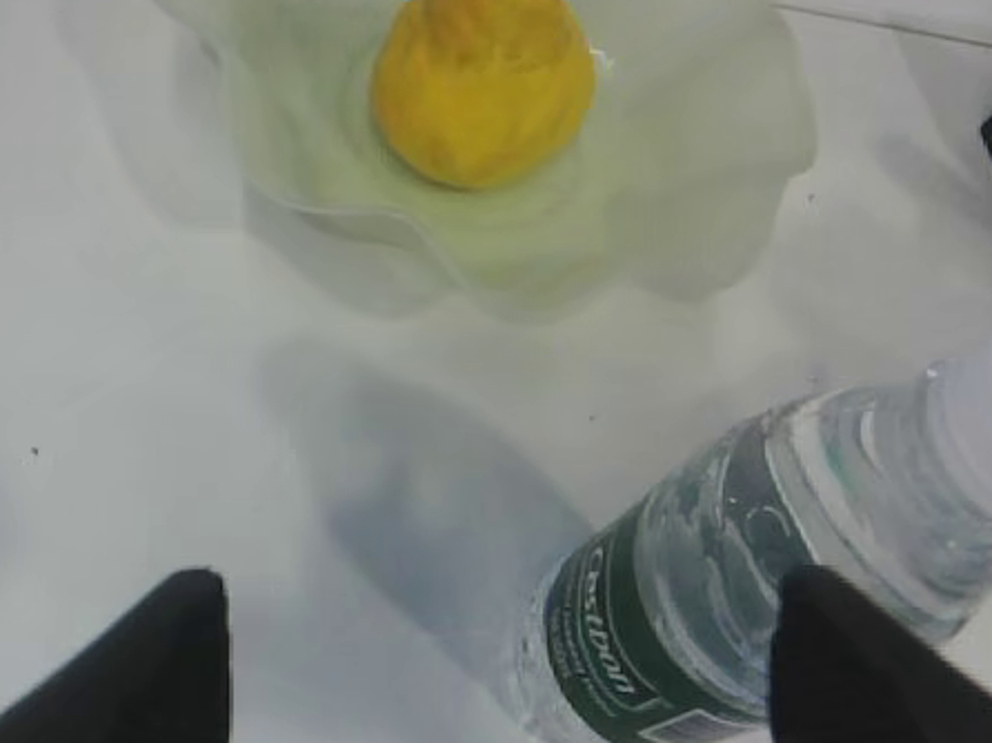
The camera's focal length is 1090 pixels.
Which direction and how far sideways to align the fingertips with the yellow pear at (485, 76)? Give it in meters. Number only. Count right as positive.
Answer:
-0.003
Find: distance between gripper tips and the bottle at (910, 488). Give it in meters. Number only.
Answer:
0.094
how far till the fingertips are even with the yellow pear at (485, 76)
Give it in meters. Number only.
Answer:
0.239
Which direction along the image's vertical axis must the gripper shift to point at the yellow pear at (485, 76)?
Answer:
up
